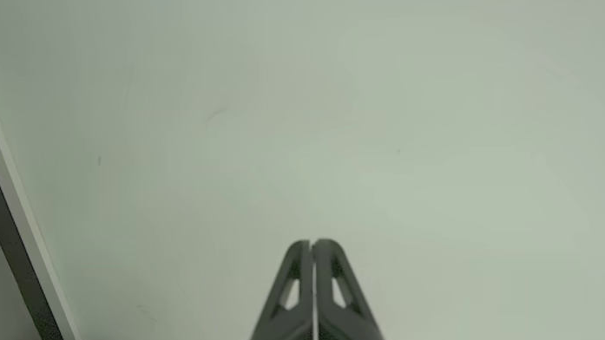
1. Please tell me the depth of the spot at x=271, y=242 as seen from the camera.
Around 0.642 m
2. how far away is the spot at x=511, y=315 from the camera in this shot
Around 0.685 m
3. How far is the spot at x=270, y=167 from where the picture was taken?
Around 0.594 m
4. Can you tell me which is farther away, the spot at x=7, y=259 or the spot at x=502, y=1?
The spot at x=7, y=259
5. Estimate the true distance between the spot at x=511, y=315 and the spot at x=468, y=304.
Around 0.080 m
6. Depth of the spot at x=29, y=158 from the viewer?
Around 0.601 m
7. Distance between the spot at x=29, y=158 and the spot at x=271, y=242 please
Around 0.366 m
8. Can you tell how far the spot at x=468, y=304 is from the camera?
Around 0.680 m
